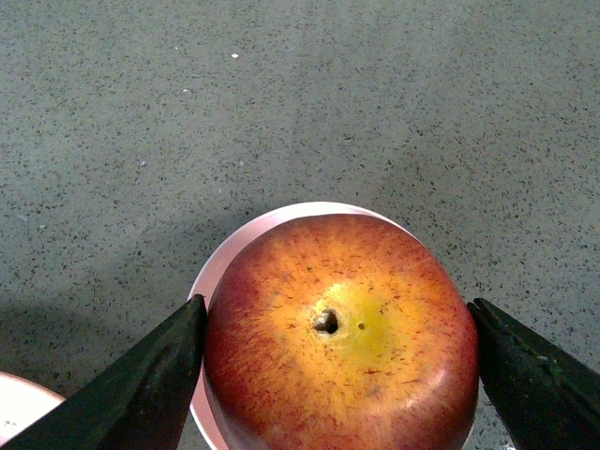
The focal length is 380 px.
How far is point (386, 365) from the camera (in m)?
0.08
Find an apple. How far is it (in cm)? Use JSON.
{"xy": [340, 347], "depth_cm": 7.9}
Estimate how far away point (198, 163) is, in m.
0.23
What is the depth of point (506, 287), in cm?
21.0
